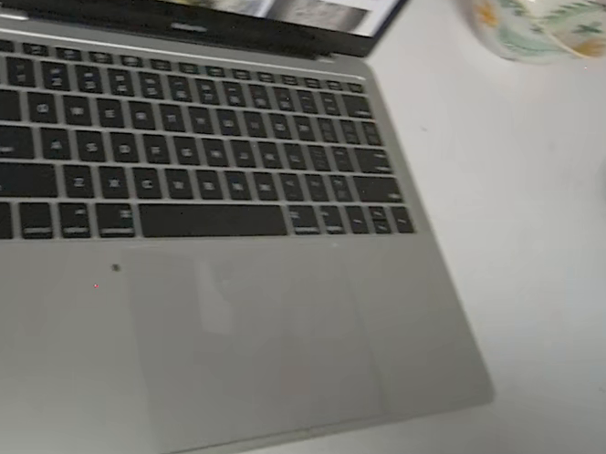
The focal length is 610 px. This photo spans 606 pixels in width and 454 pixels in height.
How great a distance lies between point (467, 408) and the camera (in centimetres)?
41.0

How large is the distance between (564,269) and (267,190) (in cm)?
25.8

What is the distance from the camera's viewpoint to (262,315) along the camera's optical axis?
0.332m

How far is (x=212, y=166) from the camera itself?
0.343m

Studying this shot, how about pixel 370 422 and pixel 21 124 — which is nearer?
pixel 21 124

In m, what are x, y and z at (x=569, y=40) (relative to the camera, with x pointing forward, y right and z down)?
(0.602, 0.209, -0.151)

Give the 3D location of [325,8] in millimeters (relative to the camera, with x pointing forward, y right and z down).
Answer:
(403, 12, -130)

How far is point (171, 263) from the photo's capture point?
30.5 cm

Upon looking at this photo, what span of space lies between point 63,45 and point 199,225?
4.57 inches

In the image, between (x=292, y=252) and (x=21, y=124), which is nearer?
(x=21, y=124)

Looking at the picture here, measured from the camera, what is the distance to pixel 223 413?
0.975 ft

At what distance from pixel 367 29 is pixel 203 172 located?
0.552ft

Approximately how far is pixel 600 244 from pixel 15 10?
471mm

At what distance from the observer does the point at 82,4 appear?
30.7 centimetres

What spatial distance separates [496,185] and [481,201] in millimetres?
29

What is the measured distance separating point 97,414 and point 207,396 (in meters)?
0.056

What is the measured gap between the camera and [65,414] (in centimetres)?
24.6

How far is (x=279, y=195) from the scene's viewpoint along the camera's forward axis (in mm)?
369

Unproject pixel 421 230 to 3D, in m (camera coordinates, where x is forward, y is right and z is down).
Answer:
(0.442, 0.067, -0.001)

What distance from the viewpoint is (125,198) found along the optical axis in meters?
0.299
